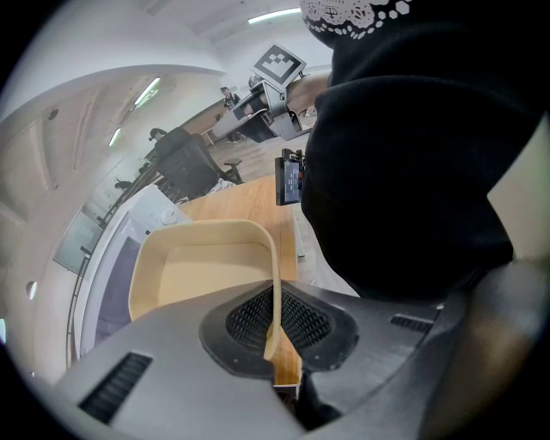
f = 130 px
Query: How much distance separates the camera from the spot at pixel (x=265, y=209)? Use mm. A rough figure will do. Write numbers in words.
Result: Four hundred twenty millimetres.
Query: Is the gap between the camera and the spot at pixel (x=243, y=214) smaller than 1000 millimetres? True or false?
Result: True.
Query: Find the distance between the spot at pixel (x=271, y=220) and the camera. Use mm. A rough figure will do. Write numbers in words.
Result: Three hundred eighty-five millimetres.
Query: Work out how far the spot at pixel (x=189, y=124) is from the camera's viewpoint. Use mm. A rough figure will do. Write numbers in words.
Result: Three thousand thirty-two millimetres.
